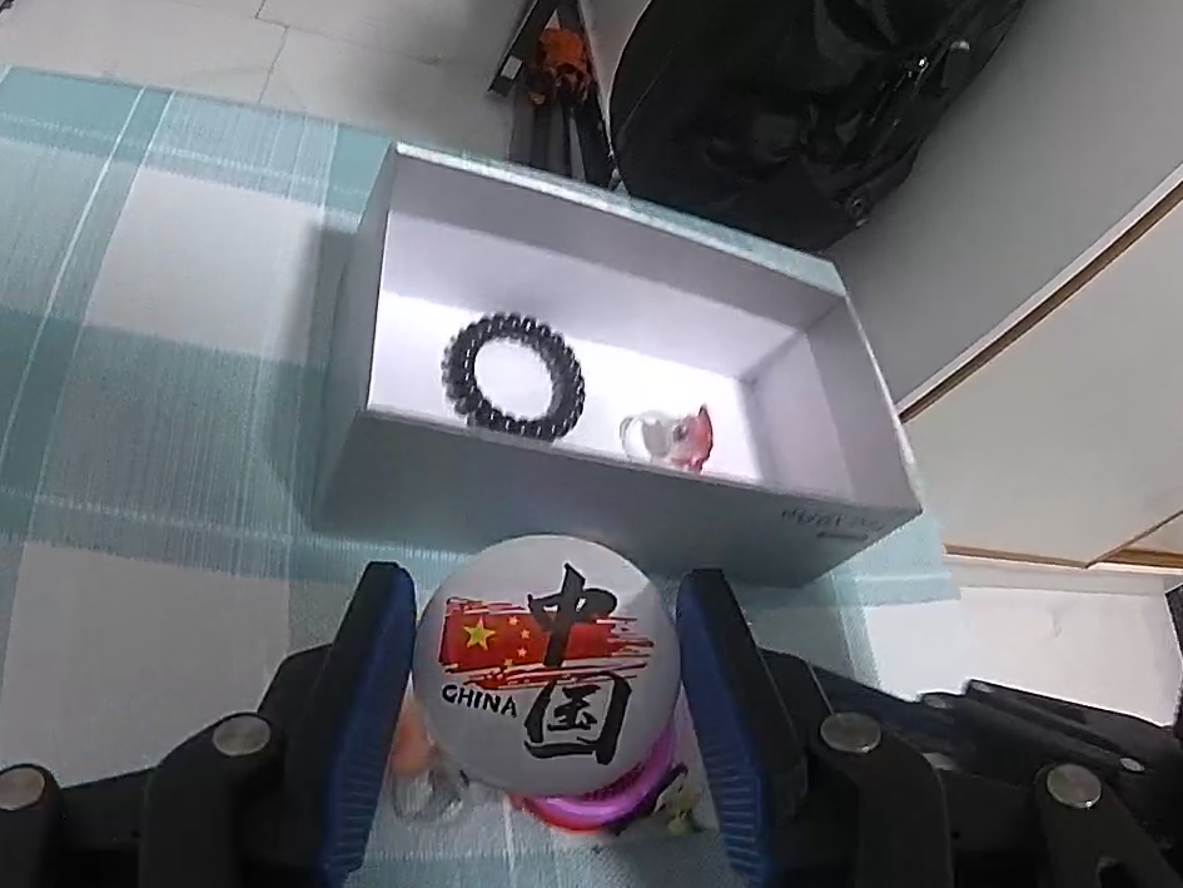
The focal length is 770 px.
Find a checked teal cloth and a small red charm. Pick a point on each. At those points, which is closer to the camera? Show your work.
Checked teal cloth: pixel (41, 550), depth: about 16.9 cm
Small red charm: pixel (687, 437), depth: about 27.6 cm
Compare the depths: 16.9 < 27.6
Answer: checked teal cloth
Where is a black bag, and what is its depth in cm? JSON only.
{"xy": [843, 11], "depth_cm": 42.7}
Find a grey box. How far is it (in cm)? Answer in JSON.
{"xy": [605, 481], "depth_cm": 19.5}
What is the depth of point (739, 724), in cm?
8.2
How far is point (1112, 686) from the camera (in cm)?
112.8
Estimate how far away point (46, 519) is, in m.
0.173
